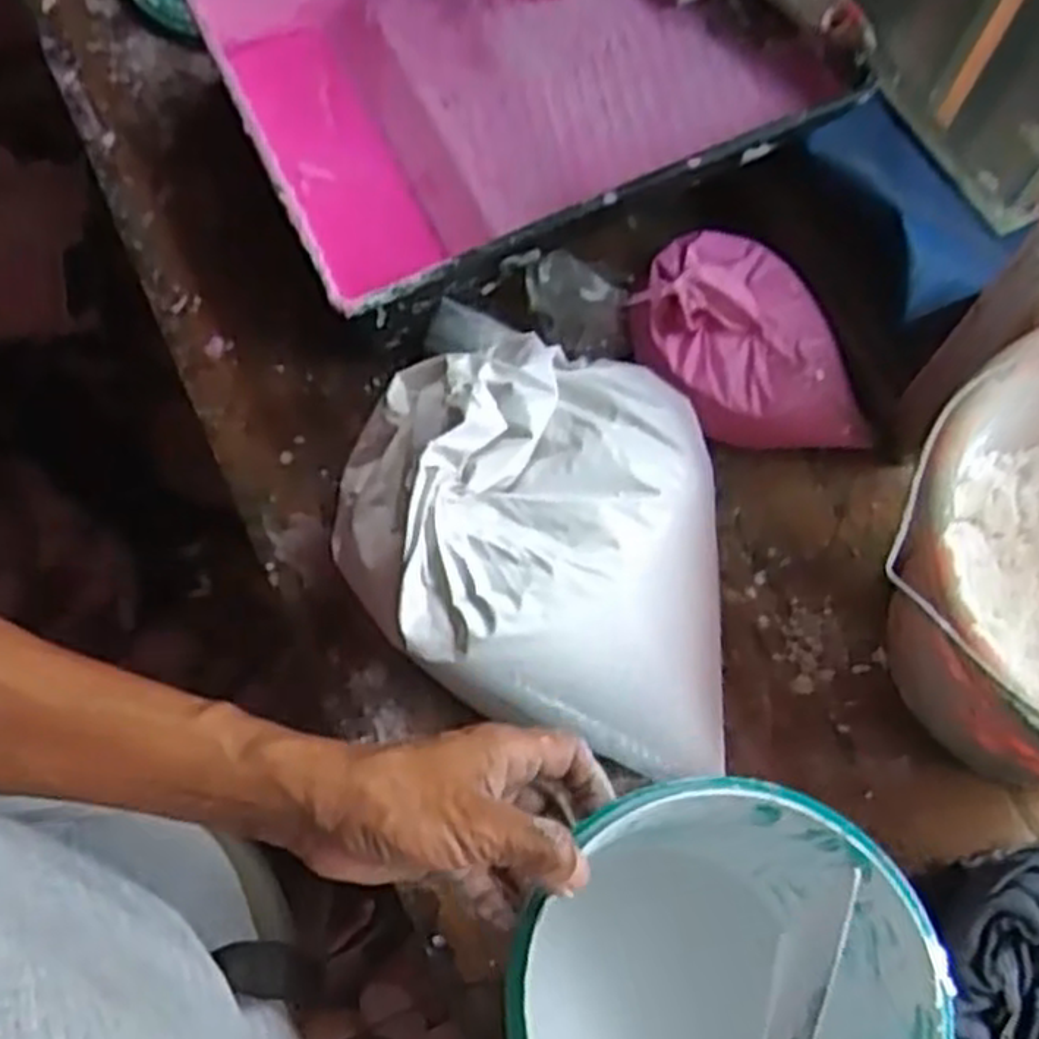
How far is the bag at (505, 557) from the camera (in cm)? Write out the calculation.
Endpoints: (527, 334), (527, 724)
Physical size ≈ 21.5 cm
Size in the image = 724 - 334 = 390 px
Focal length ≈ 1020 px
Depth = focal length · physical size / size in the image = 1020 · 21.5 / 390 = 56.2 cm
